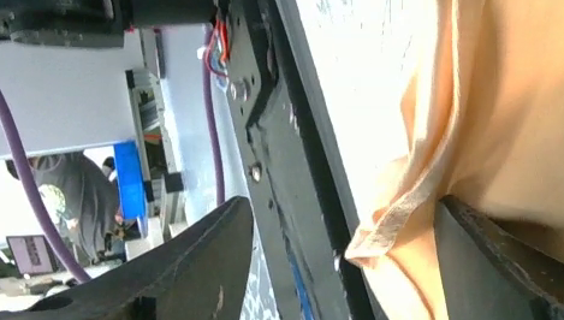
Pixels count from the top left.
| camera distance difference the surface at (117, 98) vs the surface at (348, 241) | 219.0 cm |
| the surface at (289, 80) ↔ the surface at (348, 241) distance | 9.1 cm |
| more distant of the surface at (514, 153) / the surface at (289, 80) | the surface at (289, 80) |
